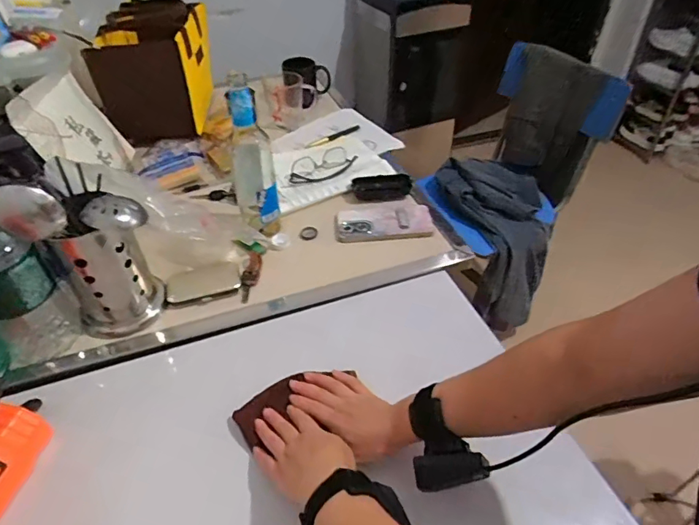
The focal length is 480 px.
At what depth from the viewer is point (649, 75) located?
214.7 cm

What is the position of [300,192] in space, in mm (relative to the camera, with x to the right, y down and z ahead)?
(-93, -132, 905)

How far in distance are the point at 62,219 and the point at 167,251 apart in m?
0.290

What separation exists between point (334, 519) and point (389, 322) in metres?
0.393

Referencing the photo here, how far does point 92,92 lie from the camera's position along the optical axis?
3.190 feet

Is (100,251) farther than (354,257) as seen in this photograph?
No

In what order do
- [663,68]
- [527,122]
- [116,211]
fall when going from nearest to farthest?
1. [116,211]
2. [527,122]
3. [663,68]

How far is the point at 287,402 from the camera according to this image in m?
0.590

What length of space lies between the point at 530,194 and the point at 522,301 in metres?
0.320

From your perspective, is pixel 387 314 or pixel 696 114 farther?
pixel 696 114

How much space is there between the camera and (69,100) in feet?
2.844

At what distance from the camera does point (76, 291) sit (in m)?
0.635

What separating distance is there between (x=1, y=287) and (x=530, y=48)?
1.342 meters

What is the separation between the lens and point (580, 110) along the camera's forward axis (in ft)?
4.105

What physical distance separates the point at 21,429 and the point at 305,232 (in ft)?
1.550

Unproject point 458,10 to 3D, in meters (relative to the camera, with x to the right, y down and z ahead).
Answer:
(0.347, -0.799, 1.524)

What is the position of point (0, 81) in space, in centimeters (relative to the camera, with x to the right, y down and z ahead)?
(-57.6, -29.9, 79.2)

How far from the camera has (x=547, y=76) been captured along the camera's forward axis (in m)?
1.335

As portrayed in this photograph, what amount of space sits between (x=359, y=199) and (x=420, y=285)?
23.7 cm

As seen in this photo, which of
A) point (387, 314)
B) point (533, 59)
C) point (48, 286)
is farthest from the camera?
point (533, 59)

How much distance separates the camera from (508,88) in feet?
4.790

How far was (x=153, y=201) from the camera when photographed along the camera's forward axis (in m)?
0.698

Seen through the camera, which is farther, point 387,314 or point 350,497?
point 387,314
